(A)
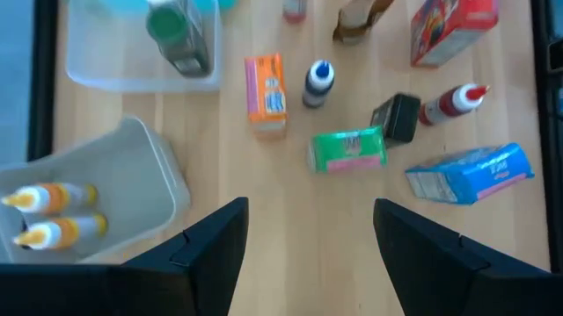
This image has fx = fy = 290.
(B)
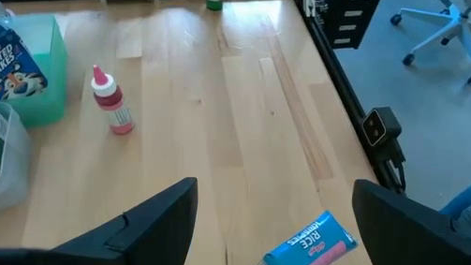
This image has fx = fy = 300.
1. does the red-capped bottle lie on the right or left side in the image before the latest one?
Right.
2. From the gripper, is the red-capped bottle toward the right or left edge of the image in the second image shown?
Left.
